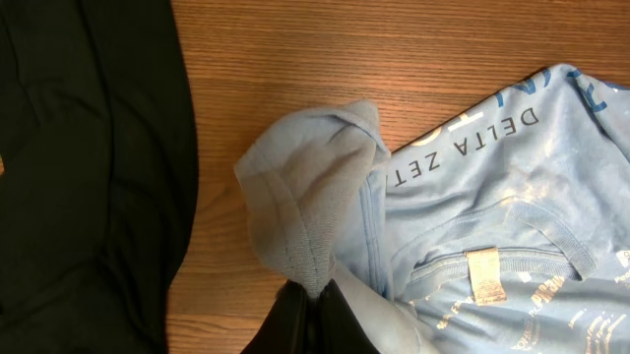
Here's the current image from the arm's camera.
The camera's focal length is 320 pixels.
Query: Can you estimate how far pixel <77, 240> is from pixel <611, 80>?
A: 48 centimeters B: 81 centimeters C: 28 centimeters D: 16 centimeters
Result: A
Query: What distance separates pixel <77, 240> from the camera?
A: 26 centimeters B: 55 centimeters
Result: A
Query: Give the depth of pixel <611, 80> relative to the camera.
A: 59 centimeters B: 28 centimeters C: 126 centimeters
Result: B
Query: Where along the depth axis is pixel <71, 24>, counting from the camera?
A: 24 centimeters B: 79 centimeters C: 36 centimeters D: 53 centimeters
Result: A
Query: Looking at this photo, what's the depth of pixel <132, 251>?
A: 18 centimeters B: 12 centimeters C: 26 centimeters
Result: C
